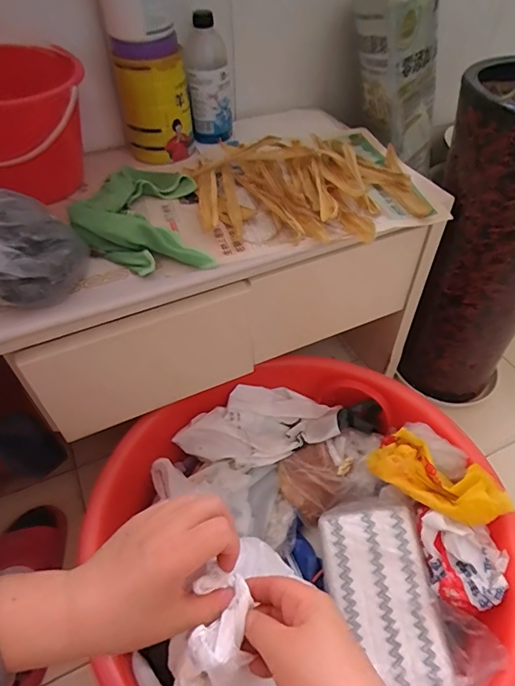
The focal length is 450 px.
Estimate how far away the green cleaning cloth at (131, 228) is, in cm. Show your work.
Edge pixels: (67, 209), (216, 264)
True size ≈ 20.0 cm
Apparent size = √((216 - 67)² + (264 - 209)²) = 159 px
Depth = focal length · true size / apparent size = 450 · 20.0 / 159 = 56.6 cm
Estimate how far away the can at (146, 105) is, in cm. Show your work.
Edge pixels: (142, 43), (164, 164)
True size ≈ 18.5 cm
Apparent size = √((164 - 142)² + (164 - 43)²) = 123 px
Depth = focal length · true size / apparent size = 450 · 18.5 / 123 = 67.7 cm
